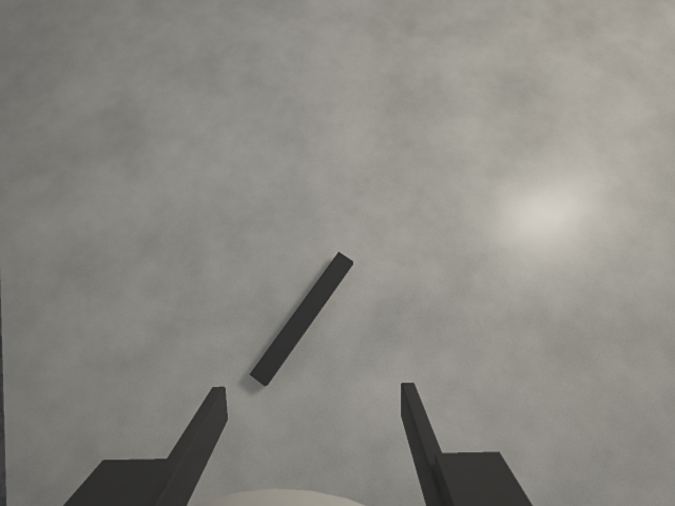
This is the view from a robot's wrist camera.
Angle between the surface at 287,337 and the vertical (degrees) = 90
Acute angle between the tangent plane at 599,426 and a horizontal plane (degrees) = 0
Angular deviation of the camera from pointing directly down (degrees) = 17
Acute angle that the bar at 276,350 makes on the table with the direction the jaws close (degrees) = 54
